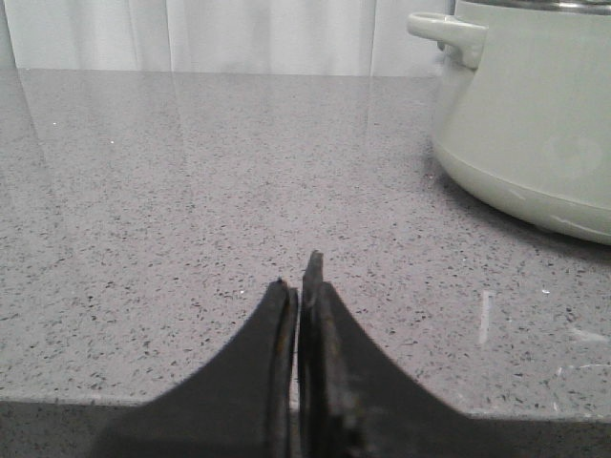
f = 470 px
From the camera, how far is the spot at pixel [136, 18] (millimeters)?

731 mm

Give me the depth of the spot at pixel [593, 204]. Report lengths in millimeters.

254 mm

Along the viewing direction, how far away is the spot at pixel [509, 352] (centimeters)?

20.9 cm

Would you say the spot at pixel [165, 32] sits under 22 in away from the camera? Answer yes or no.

No

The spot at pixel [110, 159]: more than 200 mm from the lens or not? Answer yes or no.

Yes

